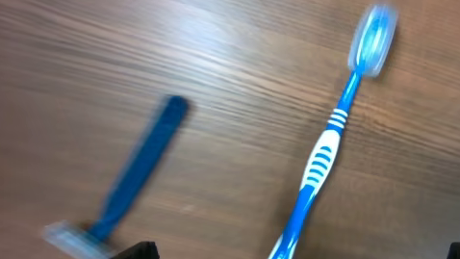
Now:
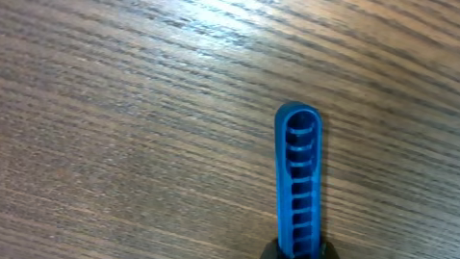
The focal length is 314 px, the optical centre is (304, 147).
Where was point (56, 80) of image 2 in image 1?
[54, 90]
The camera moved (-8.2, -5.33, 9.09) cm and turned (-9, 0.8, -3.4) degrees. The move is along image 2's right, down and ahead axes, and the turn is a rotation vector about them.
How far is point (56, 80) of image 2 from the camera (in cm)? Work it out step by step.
In image 1: (54, 90)
Lens distortion: small
With the camera's turn undone = (54, 90) rotated by (9, -0.8, 3.4) degrees = (40, 20)
Disparity in y = 20 - 80 = -60 px
Pixels from centre = 20 - 147 = -127 px
Depth = (focal length * move down - pixels from centre * move ahead) / disparity = (314 * (-5.33) - (-127) * 9.09) / (-60) = (-1673.62 - (-1154.43)) / (-60) = -519.19 / (-60) = 8.7 cm
